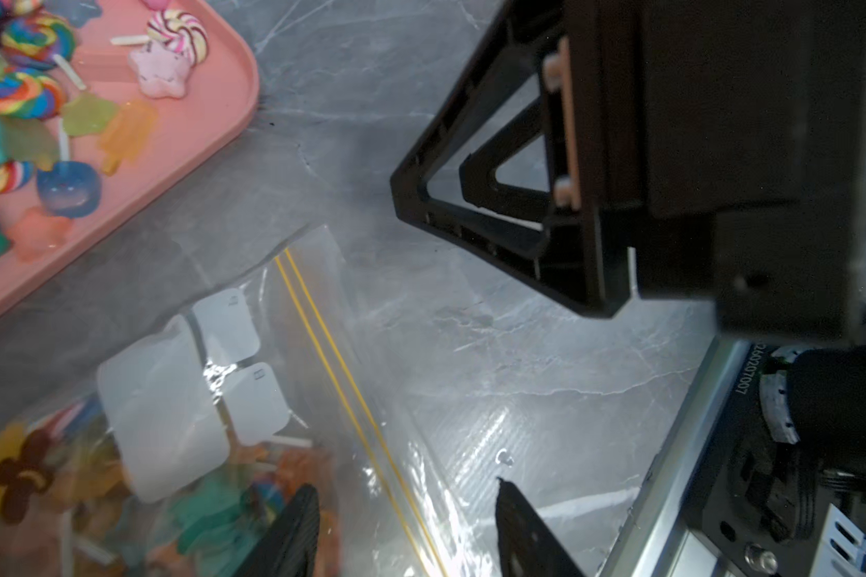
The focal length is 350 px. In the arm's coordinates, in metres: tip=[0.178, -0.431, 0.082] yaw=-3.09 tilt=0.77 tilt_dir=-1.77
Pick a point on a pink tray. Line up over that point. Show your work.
Pink tray: pixel (180, 133)
Going straight down, the gripper lands at: (376, 467)
Offset right in the picture ≈ -0.095 m
Offset up in the picture ≈ 0.138 m
Picture right, in the arm's axes = (cos(yaw), sin(yaw)) = (cos(-3.09), sin(-3.09)) = (-0.999, -0.052)
Picture up, in the arm's axes = (-sin(yaw), cos(yaw)) = (0.052, -0.999)
Move = offset right × picture right + offset up × picture up = -0.095 × (-0.999, -0.052) + 0.138 × (0.052, -0.999) = (0.102, -0.133) m
Target = tip + move = (0.178, -0.431) + (0.102, -0.133) = (0.280, -0.564) m
Length of the move = √(0.102² + (-0.133)²) = 0.168 m
Already lined up (within 0.02 m)? 0.168 ≥ 0.02, so no
